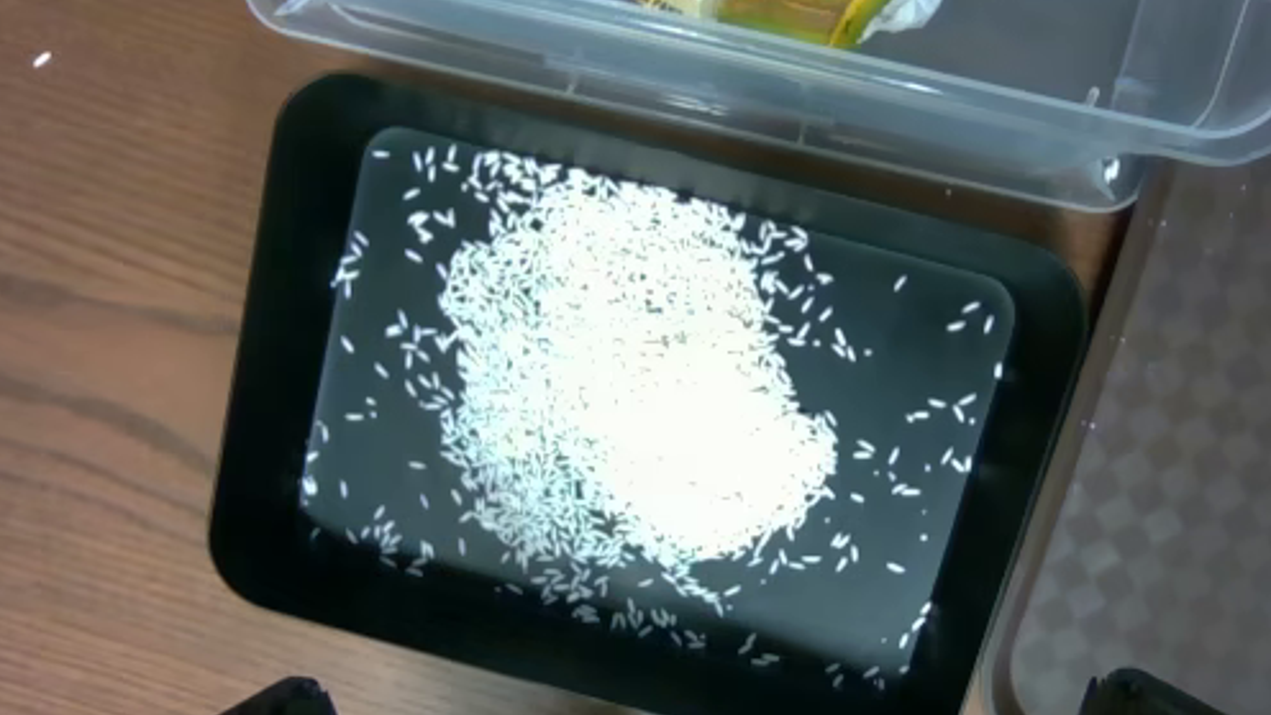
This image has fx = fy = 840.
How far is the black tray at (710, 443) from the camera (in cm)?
29.5
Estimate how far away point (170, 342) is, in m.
0.324
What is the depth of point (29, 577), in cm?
34.3
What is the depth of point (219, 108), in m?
0.310
